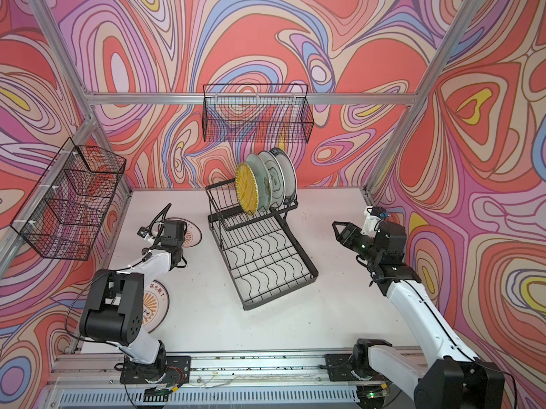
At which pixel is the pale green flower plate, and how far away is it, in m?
(258, 167), 0.825 m
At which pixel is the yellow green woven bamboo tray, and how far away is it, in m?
(245, 186), 0.867 m
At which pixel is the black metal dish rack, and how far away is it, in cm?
(273, 260), 96.5 cm
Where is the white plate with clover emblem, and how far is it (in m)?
(278, 194), 0.848 m
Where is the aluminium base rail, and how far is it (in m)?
(325, 379), 0.747 m
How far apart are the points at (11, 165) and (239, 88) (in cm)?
71.6
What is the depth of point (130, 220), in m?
1.122
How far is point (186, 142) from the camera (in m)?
1.075
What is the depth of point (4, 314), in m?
0.611
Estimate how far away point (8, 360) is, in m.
0.613
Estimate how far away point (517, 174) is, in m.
0.600
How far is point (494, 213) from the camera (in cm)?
65.5
